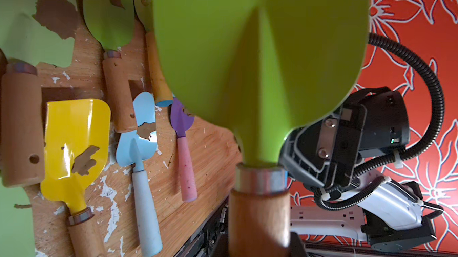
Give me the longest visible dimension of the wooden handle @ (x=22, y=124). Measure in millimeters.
80

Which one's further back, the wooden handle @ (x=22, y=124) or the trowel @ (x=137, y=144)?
trowel

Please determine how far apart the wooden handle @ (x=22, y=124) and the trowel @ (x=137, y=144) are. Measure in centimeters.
13.8

